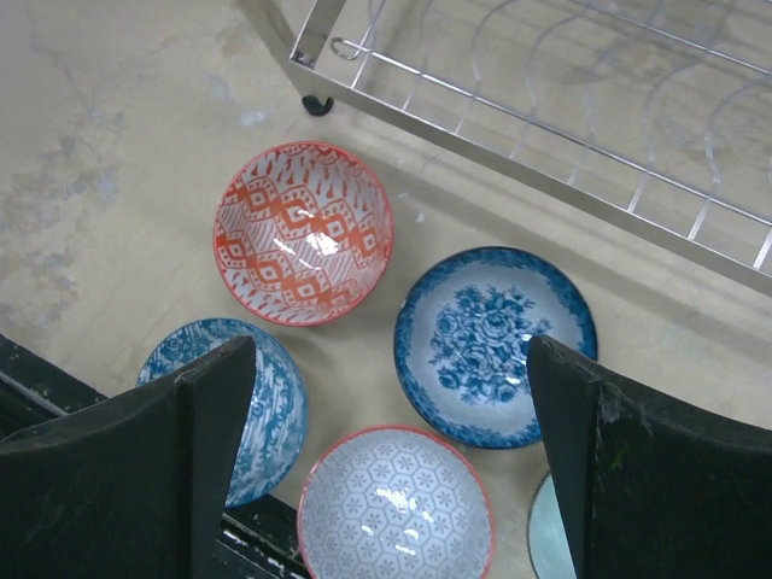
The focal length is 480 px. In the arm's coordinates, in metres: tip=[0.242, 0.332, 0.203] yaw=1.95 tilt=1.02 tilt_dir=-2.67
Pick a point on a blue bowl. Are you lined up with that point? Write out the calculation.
Blue bowl: pixel (278, 419)
Spot straight below the gripper: (431, 349)
Error right in the picture ≈ -0.111 m
Error up in the picture ≈ -0.048 m
Picture right, in the arm's axes = (cos(yaw), sin(yaw)) = (cos(1.95), sin(1.95)) = (-0.370, 0.929)
Picture up, in the arm's axes = (-sin(yaw), cos(yaw)) = (-0.929, -0.370)
Move = error right × picture right + error up × picture up = -0.111 × (-0.370, 0.929) + (-0.048) × (-0.929, -0.370) = (0.086, -0.085) m
Target = tip + move = (0.242, 0.332) + (0.086, -0.085) = (0.328, 0.247) m
Distance to move = √(0.086² + (-0.085)²) = 0.121 m
Lined up (within 0.02 m)? 0.121 ≥ 0.02, so no
